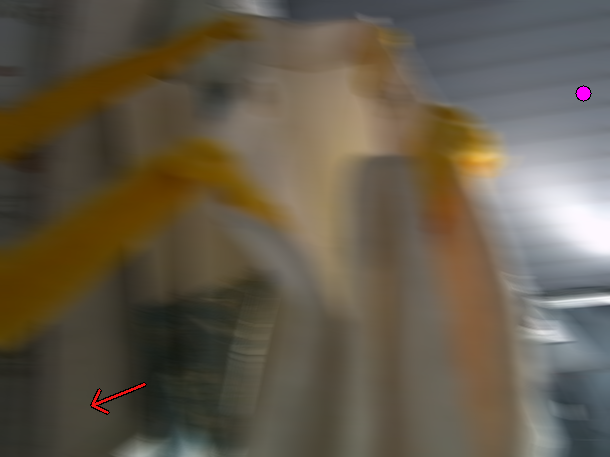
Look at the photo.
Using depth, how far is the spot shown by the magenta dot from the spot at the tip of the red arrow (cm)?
The distance from the spot shown by the magenta dot to the spot at the tip of the red arrow is 91.6 cm.
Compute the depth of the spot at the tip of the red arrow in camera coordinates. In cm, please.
Looking through the camera, the spot at the tip of the red arrow is about 20.5 cm away.
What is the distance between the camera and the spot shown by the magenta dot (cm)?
Along the camera's viewing axis, the spot shown by the magenta dot is 62.1 cm out.
